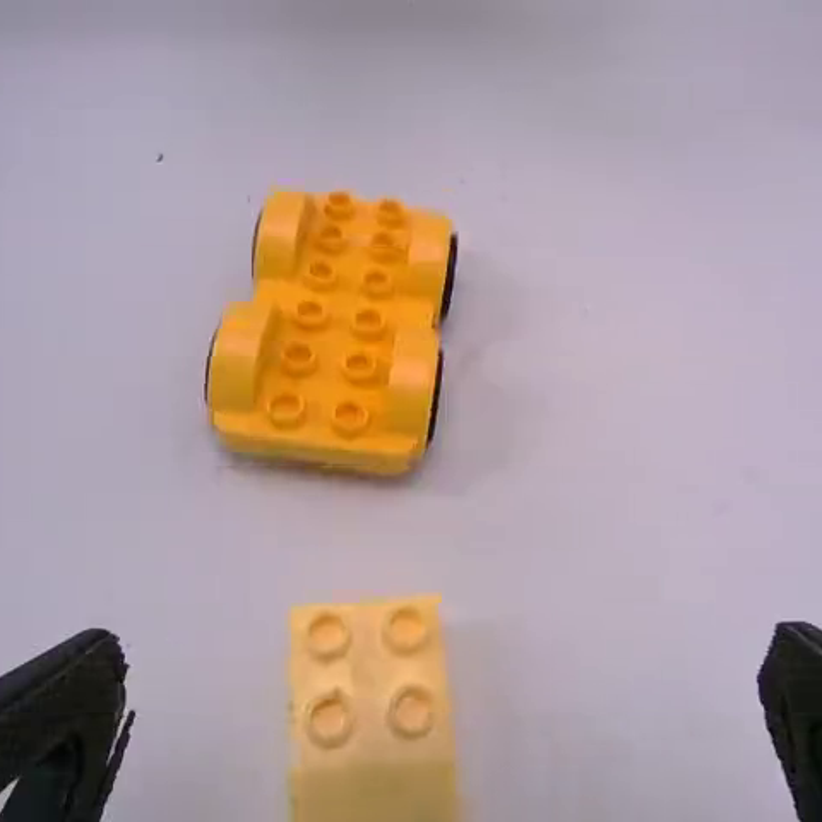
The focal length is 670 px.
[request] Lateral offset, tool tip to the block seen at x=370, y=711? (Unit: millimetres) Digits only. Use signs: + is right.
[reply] -15
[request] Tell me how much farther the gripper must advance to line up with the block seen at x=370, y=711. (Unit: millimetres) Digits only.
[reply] 23
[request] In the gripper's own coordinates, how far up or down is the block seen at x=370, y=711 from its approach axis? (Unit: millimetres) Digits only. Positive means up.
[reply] -36
